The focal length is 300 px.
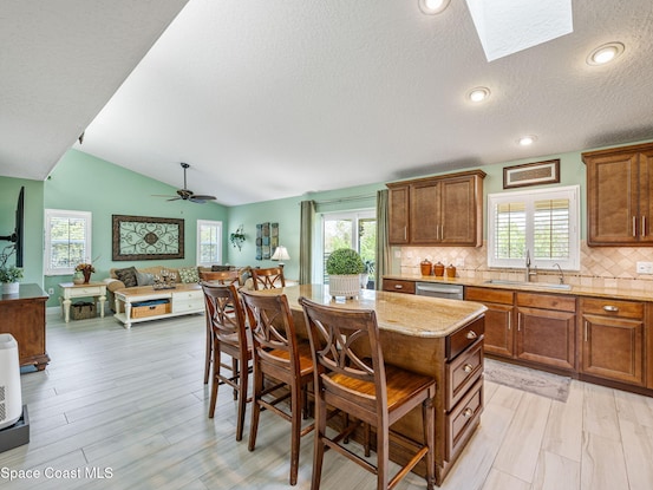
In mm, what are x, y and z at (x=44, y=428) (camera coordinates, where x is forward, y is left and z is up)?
(2282, 2082, -1350)

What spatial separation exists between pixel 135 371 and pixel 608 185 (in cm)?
531

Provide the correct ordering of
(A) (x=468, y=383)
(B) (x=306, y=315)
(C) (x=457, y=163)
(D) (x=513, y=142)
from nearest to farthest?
(B) (x=306, y=315) → (A) (x=468, y=383) → (D) (x=513, y=142) → (C) (x=457, y=163)

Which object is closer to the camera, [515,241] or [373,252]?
[515,241]

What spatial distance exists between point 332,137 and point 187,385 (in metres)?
3.29

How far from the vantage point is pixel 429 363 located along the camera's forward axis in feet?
5.72

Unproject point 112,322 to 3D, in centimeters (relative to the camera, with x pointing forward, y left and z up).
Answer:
(546, 379, -138)

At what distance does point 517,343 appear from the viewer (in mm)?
3292

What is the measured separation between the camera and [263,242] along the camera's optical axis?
7.73 m

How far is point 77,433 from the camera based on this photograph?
2215mm

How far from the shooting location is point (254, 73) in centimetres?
301

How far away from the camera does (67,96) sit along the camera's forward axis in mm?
2160

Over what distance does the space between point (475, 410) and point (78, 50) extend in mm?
3269

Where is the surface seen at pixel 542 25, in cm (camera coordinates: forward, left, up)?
(216, -156, 158)

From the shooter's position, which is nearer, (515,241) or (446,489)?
(446,489)

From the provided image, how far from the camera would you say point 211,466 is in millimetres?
1863

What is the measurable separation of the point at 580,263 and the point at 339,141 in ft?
10.6

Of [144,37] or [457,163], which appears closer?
[144,37]

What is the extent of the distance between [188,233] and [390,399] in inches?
310

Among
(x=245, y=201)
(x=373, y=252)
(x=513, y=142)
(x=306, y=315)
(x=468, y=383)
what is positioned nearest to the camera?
(x=306, y=315)

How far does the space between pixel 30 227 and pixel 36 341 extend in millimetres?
2183

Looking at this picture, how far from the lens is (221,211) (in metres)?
8.83

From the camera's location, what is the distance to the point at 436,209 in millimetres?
4192
